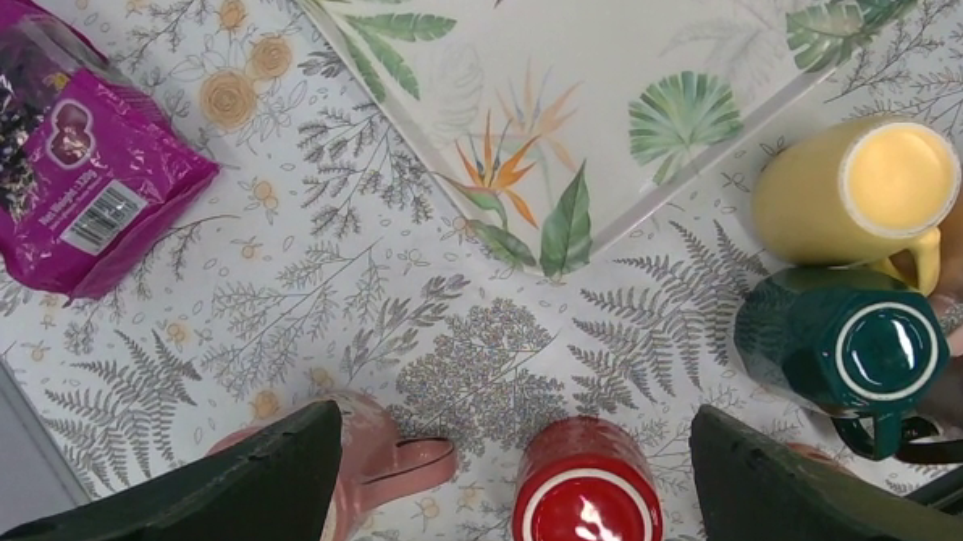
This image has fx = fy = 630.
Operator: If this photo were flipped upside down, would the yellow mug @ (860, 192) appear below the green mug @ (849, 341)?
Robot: Yes.
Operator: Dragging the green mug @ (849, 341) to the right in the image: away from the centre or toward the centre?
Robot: Away from the centre.
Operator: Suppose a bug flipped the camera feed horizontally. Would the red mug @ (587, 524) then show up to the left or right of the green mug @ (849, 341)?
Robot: Right.
